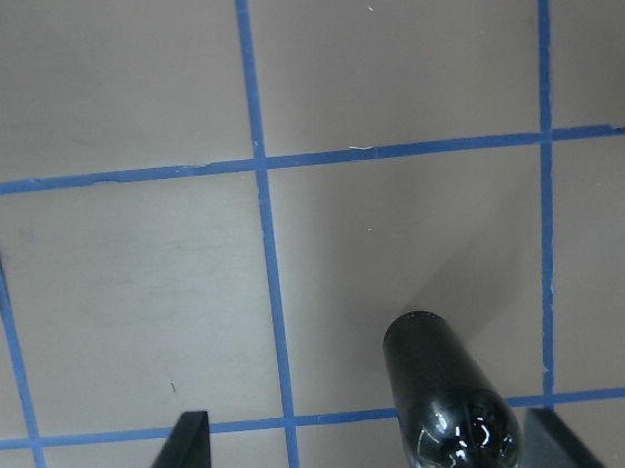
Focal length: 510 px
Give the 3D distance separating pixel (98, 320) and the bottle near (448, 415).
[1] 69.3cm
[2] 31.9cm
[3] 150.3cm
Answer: 2
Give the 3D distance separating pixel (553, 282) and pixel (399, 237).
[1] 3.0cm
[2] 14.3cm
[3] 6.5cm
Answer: 2
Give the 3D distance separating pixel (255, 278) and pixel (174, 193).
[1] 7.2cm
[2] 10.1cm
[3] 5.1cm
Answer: 2
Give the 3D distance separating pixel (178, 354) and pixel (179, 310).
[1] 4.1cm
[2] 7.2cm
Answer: 1
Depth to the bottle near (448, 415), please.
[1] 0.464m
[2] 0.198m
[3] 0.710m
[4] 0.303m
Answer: 4
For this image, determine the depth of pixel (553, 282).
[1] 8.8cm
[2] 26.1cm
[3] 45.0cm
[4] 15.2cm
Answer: 3
